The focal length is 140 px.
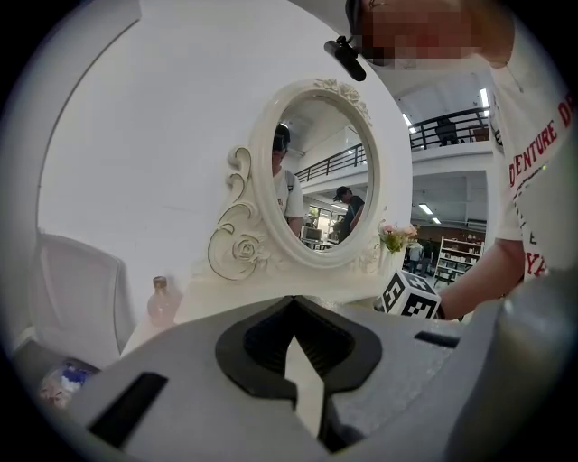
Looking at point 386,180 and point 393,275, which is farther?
point 386,180

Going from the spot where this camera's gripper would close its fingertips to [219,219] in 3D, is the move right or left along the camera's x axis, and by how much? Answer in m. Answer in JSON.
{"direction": "left", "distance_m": 0.163}

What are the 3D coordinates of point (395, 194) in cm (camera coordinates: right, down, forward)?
(55.0, -18.8, 60.3)

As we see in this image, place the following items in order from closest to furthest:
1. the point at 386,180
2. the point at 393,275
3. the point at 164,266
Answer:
the point at 393,275, the point at 164,266, the point at 386,180

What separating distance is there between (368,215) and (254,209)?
1.517ft

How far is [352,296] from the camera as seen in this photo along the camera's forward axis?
13.73 inches

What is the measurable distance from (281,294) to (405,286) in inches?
10.08

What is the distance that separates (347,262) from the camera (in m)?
0.464

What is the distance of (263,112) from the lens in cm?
29.3

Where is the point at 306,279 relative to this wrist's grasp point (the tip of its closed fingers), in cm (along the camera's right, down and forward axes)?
(4.3, 9.9, 29.6)

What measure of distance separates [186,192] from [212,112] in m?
0.229

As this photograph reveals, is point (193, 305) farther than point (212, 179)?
No

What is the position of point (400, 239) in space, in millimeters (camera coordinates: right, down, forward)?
(506, 43, 528)

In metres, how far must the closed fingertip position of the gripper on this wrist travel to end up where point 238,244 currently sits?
0.218

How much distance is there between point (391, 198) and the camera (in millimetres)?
577

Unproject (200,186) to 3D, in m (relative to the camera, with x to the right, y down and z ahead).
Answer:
(-0.216, -0.106, 0.288)

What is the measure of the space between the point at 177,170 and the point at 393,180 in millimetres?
870

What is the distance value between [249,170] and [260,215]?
4.23 inches

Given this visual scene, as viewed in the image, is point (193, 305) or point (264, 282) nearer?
point (193, 305)

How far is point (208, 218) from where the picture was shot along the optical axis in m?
0.304

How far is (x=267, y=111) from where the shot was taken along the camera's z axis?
0.940 ft

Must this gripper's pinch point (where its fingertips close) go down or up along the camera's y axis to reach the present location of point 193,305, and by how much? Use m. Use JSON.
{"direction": "down", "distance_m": 0.083}

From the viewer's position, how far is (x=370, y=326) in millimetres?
56

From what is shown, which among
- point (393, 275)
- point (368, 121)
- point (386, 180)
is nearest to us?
point (393, 275)

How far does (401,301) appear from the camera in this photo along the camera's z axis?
0.143 m

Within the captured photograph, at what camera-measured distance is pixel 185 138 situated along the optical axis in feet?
0.830

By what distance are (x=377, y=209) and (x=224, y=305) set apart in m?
0.604
